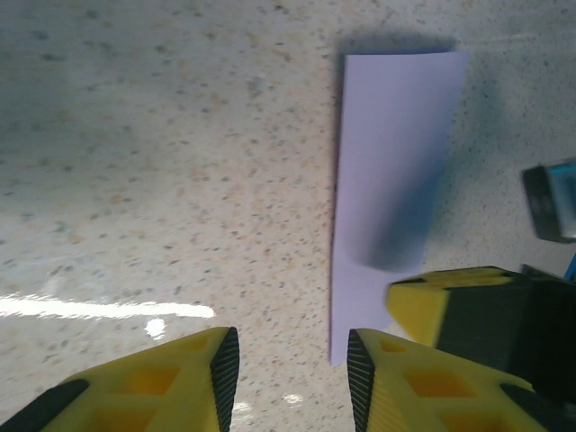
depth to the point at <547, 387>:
15.9 centimeters
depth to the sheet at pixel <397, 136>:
21.0 centimeters
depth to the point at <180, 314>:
16.0 centimeters
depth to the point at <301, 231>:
18.8 centimeters
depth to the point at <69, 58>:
10.7 centimeters
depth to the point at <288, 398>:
23.0 centimeters
